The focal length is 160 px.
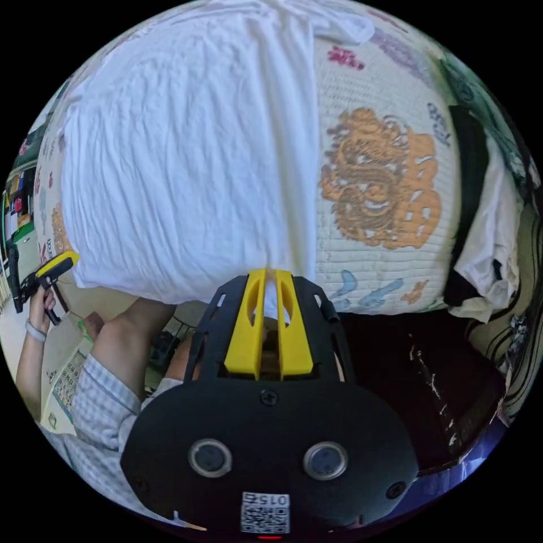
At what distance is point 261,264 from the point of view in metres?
0.208

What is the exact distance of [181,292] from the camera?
0.242 m

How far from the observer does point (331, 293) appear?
0.739ft

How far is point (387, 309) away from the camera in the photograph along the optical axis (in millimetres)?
256
